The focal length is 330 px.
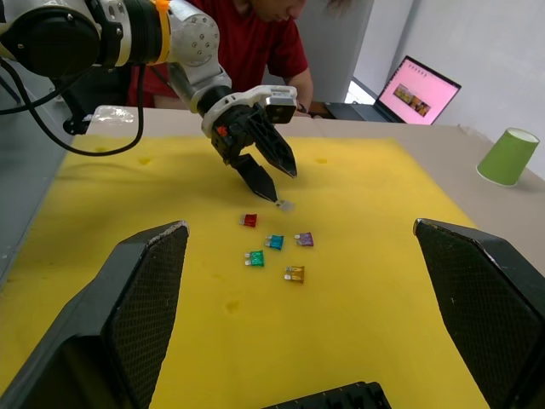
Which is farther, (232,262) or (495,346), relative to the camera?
(232,262)

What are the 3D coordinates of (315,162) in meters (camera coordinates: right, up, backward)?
(0.059, 0.061, -0.490)

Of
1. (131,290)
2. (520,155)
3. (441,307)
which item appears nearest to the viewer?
(131,290)

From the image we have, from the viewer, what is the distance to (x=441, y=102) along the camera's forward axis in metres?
1.149

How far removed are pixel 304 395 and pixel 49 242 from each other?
0.259 m

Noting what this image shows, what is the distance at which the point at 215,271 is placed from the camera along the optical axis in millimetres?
310

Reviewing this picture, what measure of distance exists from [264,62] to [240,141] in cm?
67.0

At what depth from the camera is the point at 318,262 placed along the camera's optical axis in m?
0.338

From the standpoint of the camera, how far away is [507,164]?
581 millimetres

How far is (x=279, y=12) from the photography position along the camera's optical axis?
84.4 centimetres

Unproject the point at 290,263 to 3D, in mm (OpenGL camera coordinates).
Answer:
(15, -58, -331)

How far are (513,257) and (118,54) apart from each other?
33.7 cm

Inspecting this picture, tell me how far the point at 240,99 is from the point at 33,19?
191mm

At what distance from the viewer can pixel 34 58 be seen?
0.252 metres

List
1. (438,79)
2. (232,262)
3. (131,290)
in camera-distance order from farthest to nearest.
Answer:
(438,79)
(232,262)
(131,290)

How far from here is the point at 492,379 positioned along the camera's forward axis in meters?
0.069

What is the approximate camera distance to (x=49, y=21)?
24.3cm

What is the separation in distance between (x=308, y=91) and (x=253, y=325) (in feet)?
2.924

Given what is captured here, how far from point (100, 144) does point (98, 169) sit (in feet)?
0.190

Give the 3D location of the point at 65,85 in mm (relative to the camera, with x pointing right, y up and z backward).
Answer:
(-187, 106, -296)

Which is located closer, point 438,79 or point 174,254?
point 174,254

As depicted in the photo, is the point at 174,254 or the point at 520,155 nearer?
the point at 174,254

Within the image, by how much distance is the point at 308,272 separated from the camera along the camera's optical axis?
32.7cm
